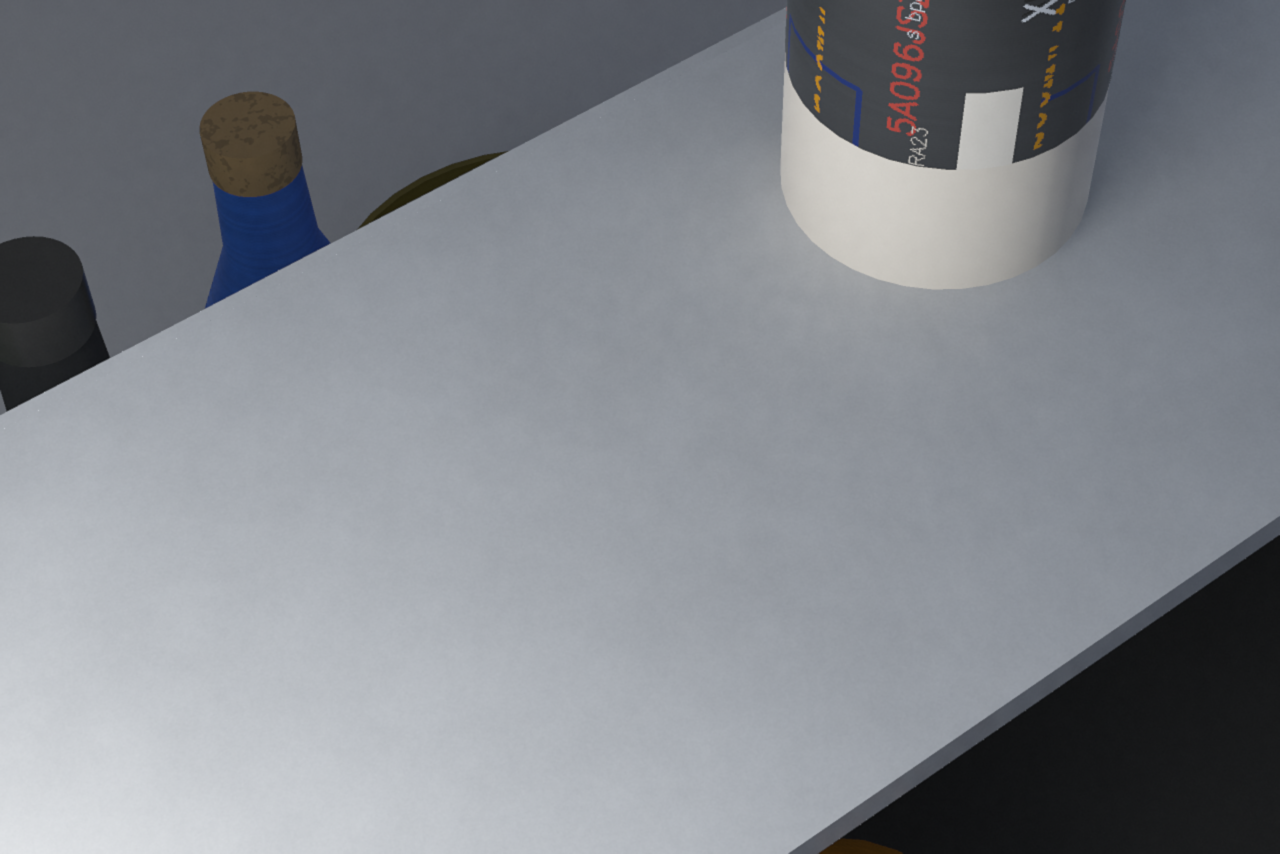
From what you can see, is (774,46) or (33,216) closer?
(774,46)

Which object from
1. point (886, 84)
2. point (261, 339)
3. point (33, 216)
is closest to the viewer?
point (886, 84)

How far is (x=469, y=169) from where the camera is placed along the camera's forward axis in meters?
0.97

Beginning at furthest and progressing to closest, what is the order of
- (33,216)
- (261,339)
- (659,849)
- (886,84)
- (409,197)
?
1. (33,216)
2. (409,197)
3. (261,339)
4. (886,84)
5. (659,849)

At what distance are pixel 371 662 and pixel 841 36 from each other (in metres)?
0.17

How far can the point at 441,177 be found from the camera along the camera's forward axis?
0.96 metres

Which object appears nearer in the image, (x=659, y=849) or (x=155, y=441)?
(x=659, y=849)

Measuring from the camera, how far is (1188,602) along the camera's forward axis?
615mm

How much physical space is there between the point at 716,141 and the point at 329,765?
19.7cm

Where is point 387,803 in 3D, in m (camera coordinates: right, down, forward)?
(-0.051, 0.076, 0.465)

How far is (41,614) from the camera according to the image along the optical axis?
49.6 cm

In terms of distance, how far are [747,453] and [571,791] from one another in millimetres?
94

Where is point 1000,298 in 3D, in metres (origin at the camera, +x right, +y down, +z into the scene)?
(0.085, -0.030, 0.547)

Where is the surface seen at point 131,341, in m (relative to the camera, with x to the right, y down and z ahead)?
(-0.214, -0.036, 0.974)

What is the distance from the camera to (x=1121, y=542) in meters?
0.50

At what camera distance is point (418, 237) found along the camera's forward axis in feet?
1.85

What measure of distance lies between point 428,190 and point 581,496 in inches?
18.47

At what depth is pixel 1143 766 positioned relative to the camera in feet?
1.92

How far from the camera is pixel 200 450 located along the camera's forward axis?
523mm

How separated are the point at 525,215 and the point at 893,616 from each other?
0.14 metres

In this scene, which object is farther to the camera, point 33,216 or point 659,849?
point 33,216

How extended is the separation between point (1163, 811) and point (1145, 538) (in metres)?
0.10

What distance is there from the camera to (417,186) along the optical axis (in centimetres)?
95.7
